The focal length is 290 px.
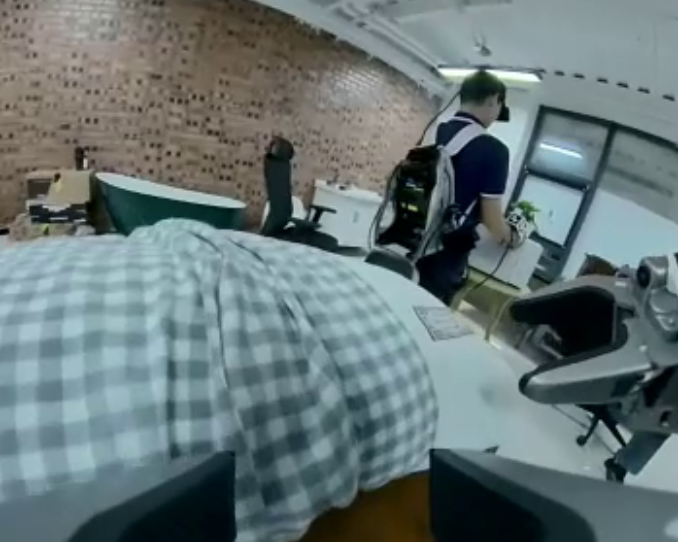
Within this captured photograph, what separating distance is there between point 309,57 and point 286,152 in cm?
178.0

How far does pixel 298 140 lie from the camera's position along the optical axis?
11.084 ft

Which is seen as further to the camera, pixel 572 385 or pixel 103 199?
pixel 103 199

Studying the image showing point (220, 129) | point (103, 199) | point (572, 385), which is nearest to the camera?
point (572, 385)

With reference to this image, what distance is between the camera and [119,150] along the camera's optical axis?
2.254m

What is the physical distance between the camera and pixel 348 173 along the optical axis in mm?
4017

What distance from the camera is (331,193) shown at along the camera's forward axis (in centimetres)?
367.2

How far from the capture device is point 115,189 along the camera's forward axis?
194.1 centimetres

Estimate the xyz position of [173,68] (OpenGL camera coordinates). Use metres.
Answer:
(-1.499, 1.918, -2.286)

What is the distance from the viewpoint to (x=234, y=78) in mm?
2670

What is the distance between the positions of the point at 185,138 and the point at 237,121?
0.571 m

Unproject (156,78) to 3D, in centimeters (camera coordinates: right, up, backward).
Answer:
(-163.0, 180.1, -222.5)

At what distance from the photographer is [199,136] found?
8.798ft

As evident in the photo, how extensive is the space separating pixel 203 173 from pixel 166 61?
1147 millimetres

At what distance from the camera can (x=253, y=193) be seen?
3.264 m

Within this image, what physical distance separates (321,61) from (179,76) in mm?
1627

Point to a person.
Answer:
(453, 206)
